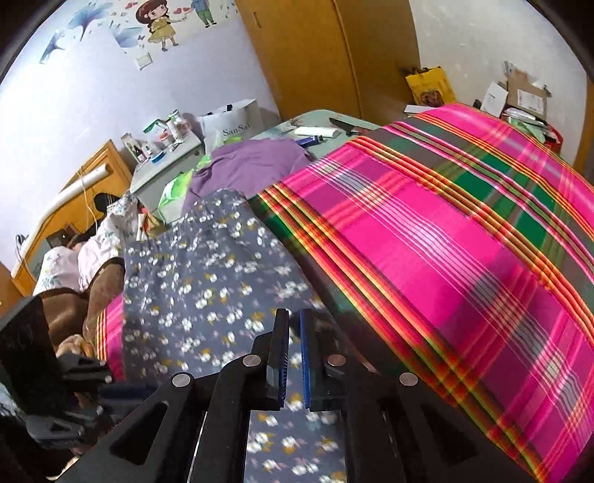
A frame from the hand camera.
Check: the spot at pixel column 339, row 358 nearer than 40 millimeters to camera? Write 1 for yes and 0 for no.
0
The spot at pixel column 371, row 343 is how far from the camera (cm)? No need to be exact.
13 centimeters
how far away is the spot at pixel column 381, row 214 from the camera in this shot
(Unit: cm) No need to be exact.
19 centimeters
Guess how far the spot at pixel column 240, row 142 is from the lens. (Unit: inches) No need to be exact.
20 inches
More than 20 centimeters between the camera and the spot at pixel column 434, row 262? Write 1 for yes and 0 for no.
0
